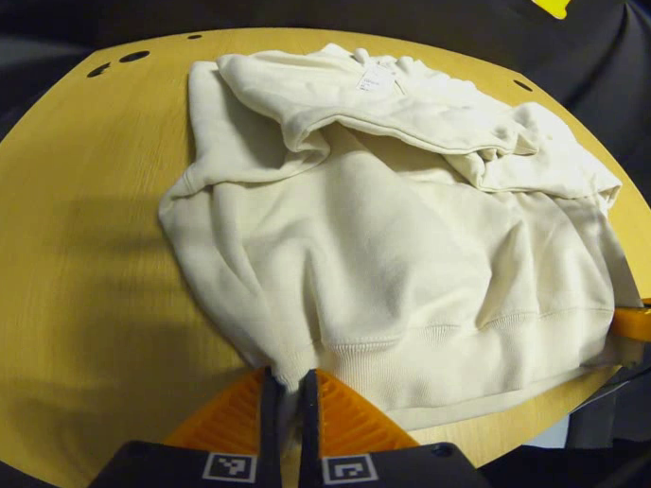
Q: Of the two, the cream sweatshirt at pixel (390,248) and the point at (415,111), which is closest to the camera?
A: cream sweatshirt at pixel (390,248)
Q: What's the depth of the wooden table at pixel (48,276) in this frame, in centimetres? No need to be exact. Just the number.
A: 14
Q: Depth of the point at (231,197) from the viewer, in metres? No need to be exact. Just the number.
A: 0.17
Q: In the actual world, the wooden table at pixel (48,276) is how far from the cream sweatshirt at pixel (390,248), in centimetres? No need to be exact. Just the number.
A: 22
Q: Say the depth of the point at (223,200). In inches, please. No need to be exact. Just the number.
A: 7
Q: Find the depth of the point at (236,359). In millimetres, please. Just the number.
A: 135
